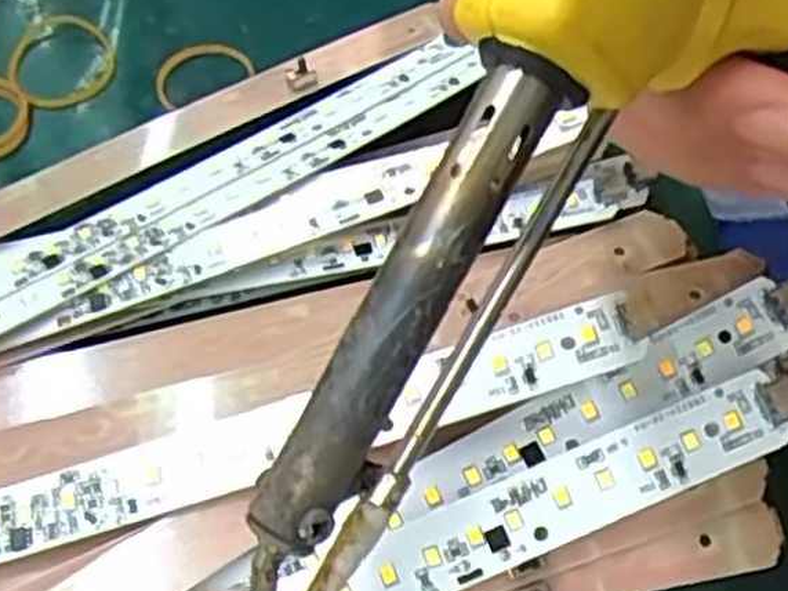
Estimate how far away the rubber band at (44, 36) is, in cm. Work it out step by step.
Endpoints: (7, 64), (116, 64)
Physical span ≈ 3.6 cm
Apparent span = 116 - 7 = 109 px
Focal length ≈ 950 px
Depth = focal length · physical span / apparent span = 950 · 3.6 / 109 = 31.4 cm
